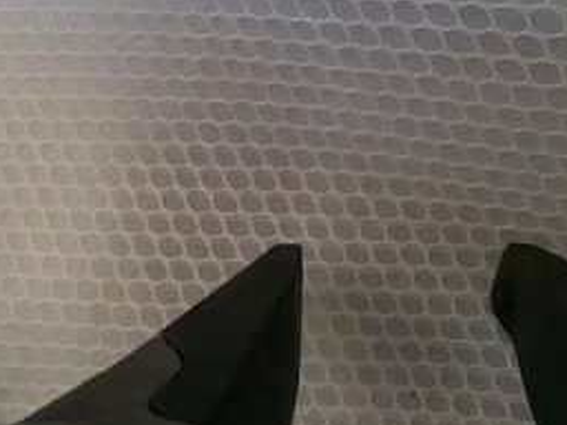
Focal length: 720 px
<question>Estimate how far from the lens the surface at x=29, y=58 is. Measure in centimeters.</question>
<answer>12.1</answer>
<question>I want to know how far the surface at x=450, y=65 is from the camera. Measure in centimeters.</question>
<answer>10.3</answer>
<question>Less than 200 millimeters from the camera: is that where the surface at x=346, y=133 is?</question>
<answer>yes</answer>
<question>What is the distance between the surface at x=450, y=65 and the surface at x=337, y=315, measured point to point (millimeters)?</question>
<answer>41</answer>
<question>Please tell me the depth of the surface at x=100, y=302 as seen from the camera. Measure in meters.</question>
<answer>0.123</answer>
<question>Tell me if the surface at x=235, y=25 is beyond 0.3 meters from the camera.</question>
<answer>no</answer>
